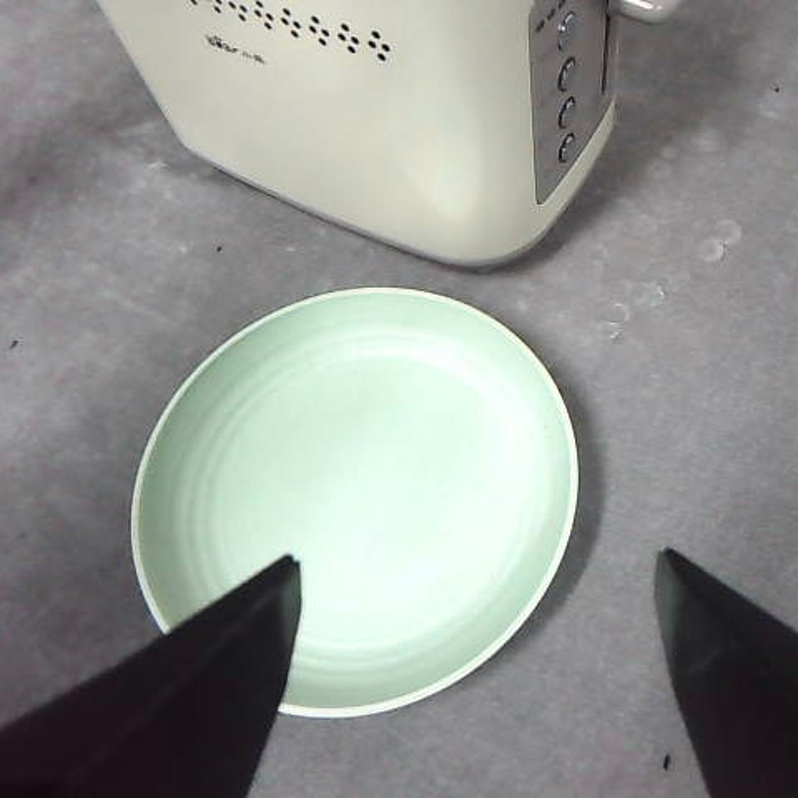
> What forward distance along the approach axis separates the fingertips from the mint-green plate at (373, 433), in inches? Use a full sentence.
Only counting the approach direction, the mint-green plate at (373, 433) is forward of the fingertip plane by 9.0 inches.
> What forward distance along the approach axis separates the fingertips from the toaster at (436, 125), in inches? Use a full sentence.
Only counting the approach direction, the toaster at (436, 125) is forward of the fingertip plane by 8.7 inches.
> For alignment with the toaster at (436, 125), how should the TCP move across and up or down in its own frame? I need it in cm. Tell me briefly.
Move the gripper 1.7 centimetres left and 6.5 centimetres up.
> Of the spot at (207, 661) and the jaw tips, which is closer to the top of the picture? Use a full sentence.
The jaw tips are closer to the top edge than the spot at (207, 661).
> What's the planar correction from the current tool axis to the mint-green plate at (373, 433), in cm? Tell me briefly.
Go 5.1 centimetres left and 7.6 centimetres down.
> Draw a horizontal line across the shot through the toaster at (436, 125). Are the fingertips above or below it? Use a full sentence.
In the shot, the fingertips are below the toaster at (436, 125).
